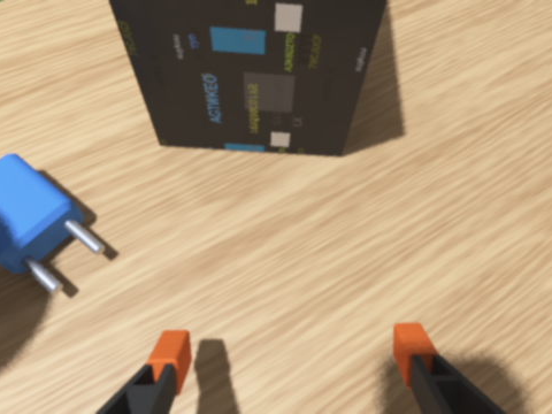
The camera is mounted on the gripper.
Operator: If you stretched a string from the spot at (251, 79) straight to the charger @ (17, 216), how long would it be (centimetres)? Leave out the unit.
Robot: 9.8
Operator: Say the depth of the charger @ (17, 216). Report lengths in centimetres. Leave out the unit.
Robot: 15.6
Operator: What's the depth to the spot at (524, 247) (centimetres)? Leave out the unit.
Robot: 17.6
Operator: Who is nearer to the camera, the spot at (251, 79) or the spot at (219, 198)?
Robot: spot at (251, 79)
